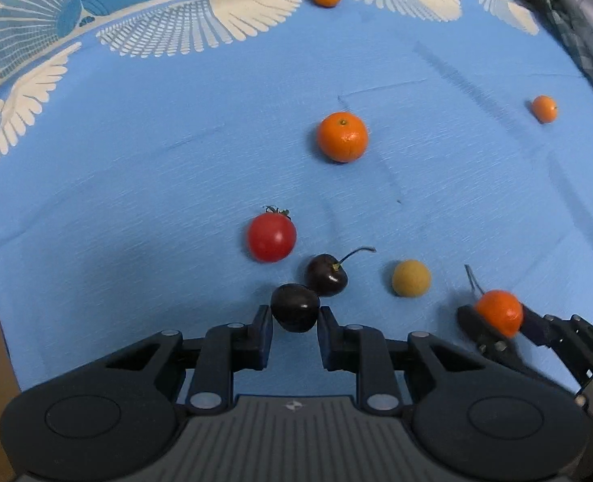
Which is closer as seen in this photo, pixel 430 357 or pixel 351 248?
pixel 430 357

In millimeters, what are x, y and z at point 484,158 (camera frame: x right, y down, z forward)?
(174, -76, 233)

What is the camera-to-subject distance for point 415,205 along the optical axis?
8.31 inches

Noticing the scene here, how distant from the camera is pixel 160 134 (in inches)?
8.37

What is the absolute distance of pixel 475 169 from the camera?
0.23 m

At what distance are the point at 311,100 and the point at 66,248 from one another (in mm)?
230

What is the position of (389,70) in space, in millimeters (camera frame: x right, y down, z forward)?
(92, -168, 254)

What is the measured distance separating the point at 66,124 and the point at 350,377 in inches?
12.65

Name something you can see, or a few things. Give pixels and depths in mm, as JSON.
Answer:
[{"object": "mid mandarin", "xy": [342, 136], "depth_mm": 200}, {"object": "dark cherry", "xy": [295, 308], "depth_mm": 143}, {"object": "red tomato", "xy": [271, 237], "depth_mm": 176}, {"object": "tan ball fruit", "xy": [411, 278], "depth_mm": 180}, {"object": "blue cloth", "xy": [183, 164], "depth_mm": 206}]

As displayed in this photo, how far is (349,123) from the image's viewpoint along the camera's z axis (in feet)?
0.66

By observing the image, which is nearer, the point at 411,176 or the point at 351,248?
the point at 351,248

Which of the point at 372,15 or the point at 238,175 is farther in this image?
the point at 372,15

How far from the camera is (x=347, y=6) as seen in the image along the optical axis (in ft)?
0.94

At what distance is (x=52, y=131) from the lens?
0.20 m

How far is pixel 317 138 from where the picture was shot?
21.1cm

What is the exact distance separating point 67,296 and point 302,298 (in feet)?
0.57

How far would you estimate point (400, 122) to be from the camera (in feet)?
0.77

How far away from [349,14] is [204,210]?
0.950 ft
